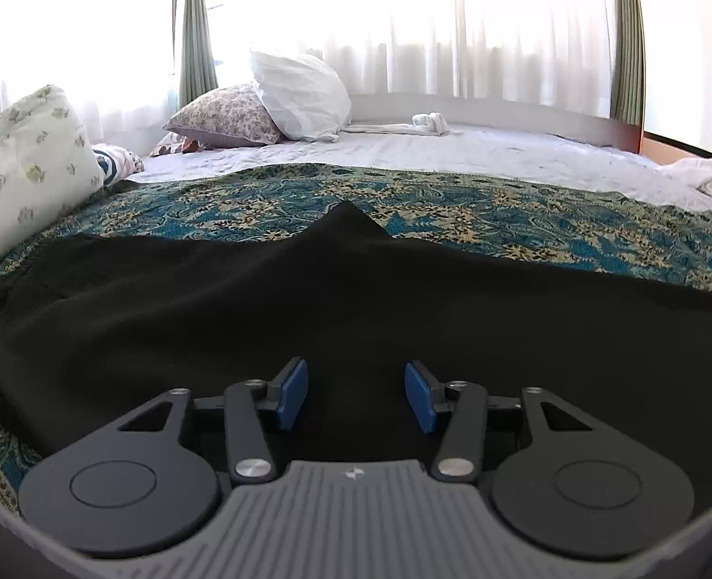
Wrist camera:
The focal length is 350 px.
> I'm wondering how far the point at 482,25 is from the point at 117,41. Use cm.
172.7 cm
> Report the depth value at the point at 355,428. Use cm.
12.5 cm
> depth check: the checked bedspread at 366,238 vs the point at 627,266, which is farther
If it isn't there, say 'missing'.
missing
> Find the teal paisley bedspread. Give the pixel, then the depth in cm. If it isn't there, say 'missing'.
476,206, 39.5 cm
